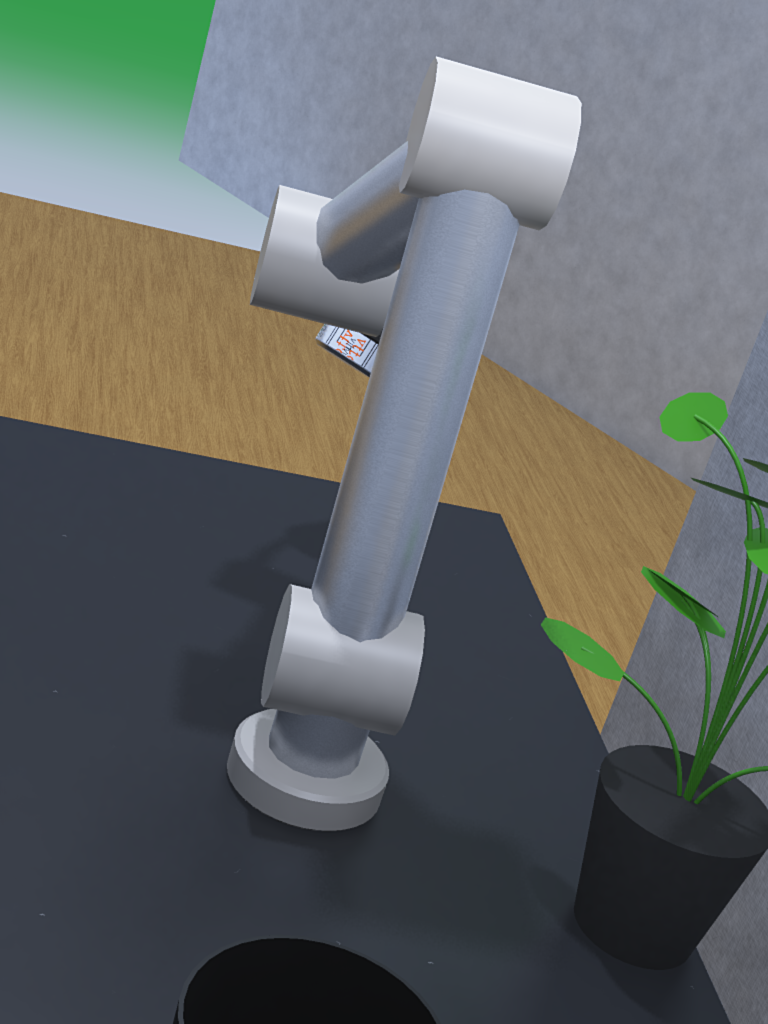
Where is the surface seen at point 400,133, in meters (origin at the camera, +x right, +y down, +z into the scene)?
(0.052, -1.192, 5.263)

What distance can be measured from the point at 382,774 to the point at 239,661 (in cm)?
22.9

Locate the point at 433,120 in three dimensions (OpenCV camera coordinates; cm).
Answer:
(3.5, -27.8, 118.7)

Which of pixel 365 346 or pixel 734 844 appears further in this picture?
pixel 365 346

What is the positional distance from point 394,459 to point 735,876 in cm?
40.8

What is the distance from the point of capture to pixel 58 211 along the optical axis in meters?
5.176

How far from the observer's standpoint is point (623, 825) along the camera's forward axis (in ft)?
4.140

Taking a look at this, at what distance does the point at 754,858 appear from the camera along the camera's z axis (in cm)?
126.2

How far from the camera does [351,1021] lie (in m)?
1.095

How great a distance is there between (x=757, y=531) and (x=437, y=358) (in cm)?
27.2

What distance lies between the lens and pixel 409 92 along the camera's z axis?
5219mm

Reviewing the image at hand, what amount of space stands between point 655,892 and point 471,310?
461 millimetres

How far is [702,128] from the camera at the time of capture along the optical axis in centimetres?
442.0

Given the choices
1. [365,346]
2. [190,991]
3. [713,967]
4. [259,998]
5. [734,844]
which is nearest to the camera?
[190,991]

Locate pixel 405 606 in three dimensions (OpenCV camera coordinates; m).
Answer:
(0.017, 0.075, 1.329)

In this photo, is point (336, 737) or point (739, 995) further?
point (739, 995)

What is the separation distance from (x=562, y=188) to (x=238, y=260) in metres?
4.112

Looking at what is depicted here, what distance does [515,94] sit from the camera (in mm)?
1206

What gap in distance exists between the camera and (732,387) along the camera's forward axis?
4.415 metres

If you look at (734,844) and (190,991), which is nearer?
(190,991)

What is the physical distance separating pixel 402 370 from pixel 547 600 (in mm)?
2441

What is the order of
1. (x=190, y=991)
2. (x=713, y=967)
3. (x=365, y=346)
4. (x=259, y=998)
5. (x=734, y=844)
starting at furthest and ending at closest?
(x=713, y=967)
(x=365, y=346)
(x=734, y=844)
(x=259, y=998)
(x=190, y=991)

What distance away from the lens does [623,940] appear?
1299 millimetres
